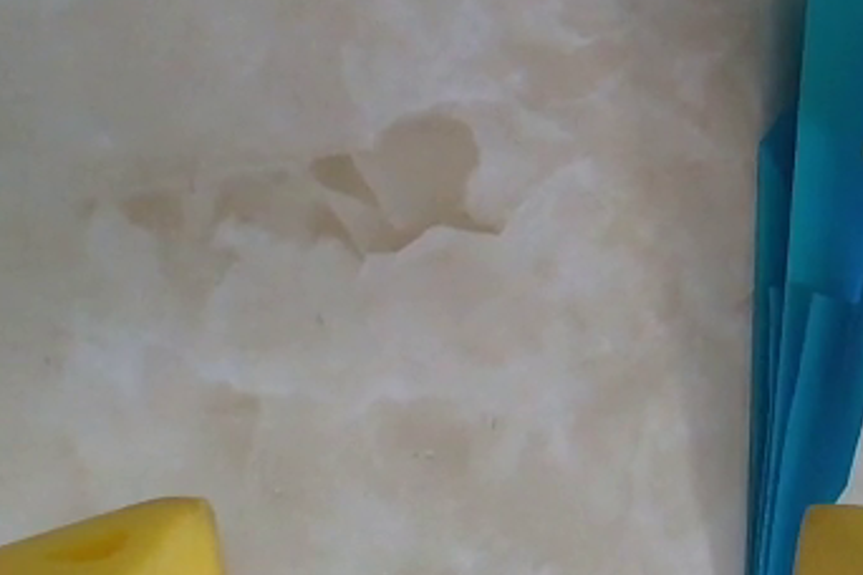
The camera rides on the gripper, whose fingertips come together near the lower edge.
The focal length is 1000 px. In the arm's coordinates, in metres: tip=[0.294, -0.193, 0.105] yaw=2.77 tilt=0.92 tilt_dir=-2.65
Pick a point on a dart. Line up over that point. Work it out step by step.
Dart: at (833, 308)
Spot straight below the gripper: (145, 478)
Gap right in the image ≈ 0.181 m
Gap up in the image ≈ 0.036 m
Image right, in the arm's axes = (cos(yaw), sin(yaw)) = (cos(2.77), sin(2.77)) = (-0.932, 0.363)
Image up, in the arm's axes = (-sin(yaw), cos(yaw)) = (-0.363, -0.932)
Move = gap right × image right + gap up × image up = 0.181 × (-0.932, 0.363) + 0.036 × (-0.363, -0.932) = (-0.182, 0.032) m
Goal = tip + move = (0.294, -0.193) + (-0.182, 0.032) = (0.112, -0.161) m
Length of the move = √((-0.182)² + 0.032²) = 0.185 m
Lined up before moving (within 0.02 m)? 0.185 ≥ 0.02, so no
